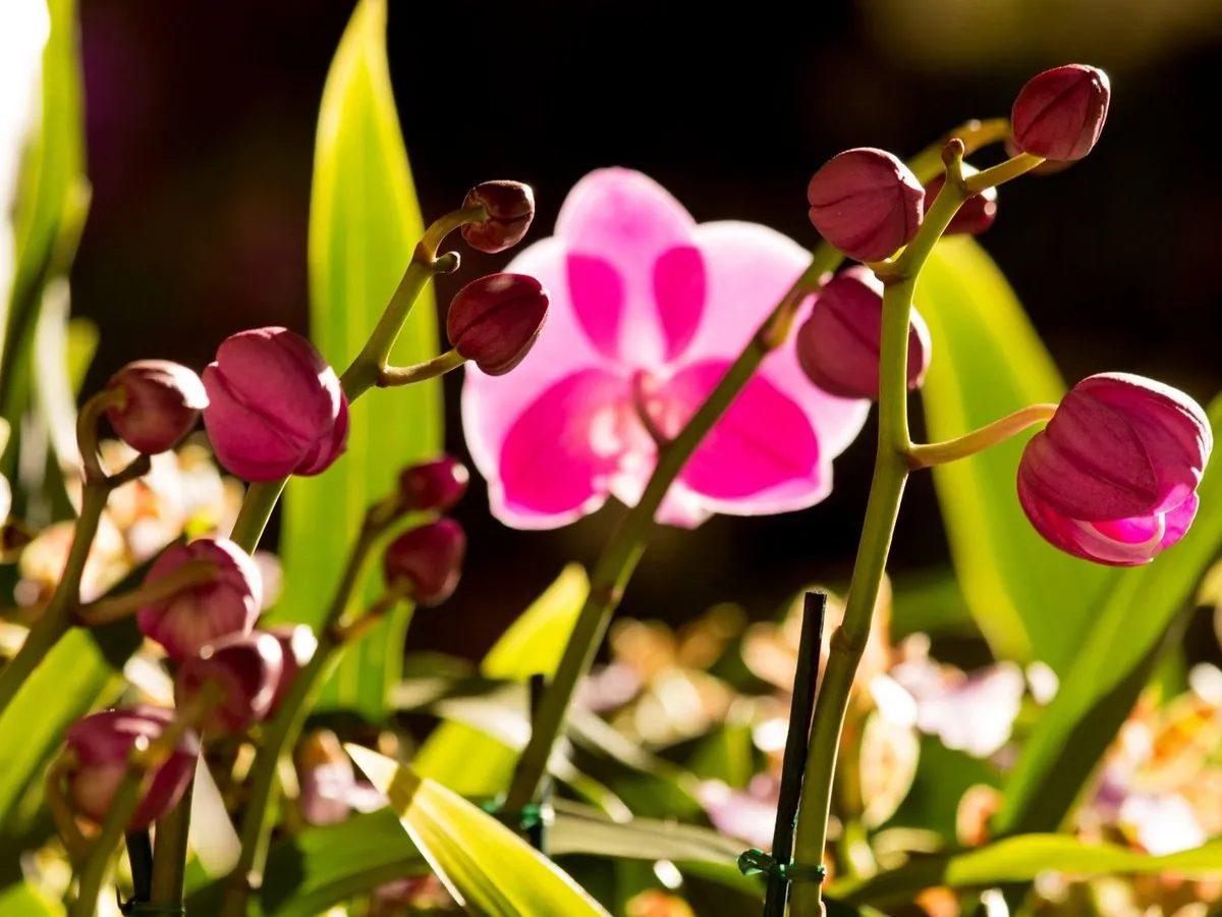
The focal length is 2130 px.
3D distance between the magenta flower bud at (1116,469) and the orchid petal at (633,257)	130mm
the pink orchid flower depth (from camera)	418mm
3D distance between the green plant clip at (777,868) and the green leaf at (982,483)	256mm
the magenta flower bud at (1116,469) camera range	315mm
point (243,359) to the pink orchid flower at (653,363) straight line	122mm
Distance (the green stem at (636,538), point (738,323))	70mm
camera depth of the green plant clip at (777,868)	323mm
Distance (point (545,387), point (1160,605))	131mm
